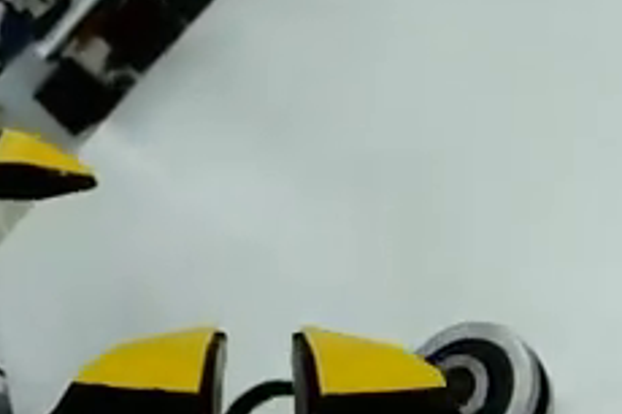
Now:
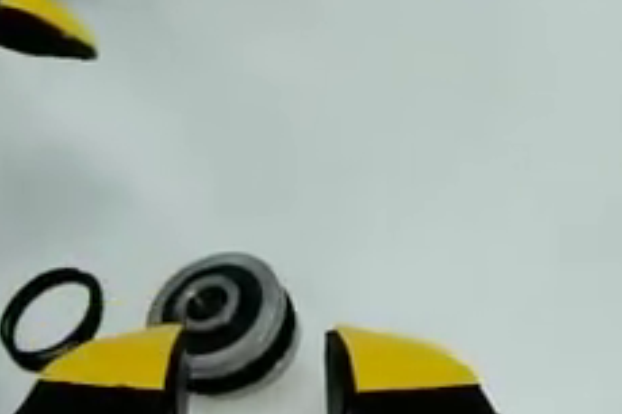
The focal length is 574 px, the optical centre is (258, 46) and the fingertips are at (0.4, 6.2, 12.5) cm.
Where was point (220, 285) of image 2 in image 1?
[463, 365]
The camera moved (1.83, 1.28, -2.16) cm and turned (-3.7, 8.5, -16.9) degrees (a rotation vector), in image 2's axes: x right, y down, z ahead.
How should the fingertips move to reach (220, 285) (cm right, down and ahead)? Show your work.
In image 1: (463, 365)
Lens distortion: too large to triangulate
Depth by eye: about 15.4 cm
Right of the camera: about -1.1 cm
Down from the camera: about 6.8 cm
From the fingertips = (right, down, depth) - fingertips = (-1.1, 6.8, 15.4) - (0.4, 6.2, 12.5) = (-1.5, 0.6, 2.9) cm
Would the fingertips close on that exact spot? no
